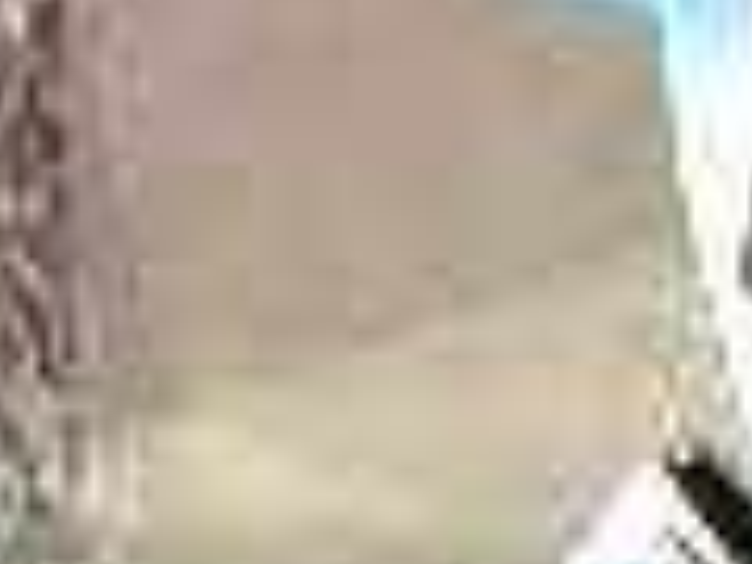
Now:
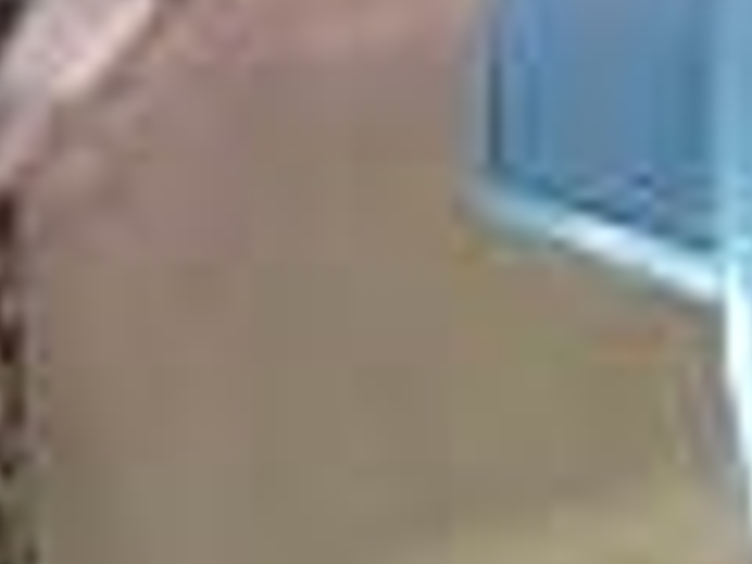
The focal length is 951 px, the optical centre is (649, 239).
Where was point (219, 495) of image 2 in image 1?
[252, 276]
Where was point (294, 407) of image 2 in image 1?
[324, 187]
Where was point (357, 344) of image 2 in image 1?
[385, 123]
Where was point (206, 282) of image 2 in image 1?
[243, 69]
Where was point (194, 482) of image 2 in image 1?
[229, 265]
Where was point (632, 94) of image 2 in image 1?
out of view
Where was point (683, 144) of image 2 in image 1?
out of view
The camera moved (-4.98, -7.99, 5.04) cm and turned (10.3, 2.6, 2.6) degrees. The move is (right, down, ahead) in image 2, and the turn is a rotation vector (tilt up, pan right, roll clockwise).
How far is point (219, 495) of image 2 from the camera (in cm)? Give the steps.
Same point in image 1: (252, 276)
Lens distortion: too large to triangulate
Estimated depth ≈ 226.6 cm
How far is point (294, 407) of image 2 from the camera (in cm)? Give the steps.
Same point in image 1: (324, 187)
Lens distortion: too large to triangulate
Estimated depth ≈ 201.0 cm
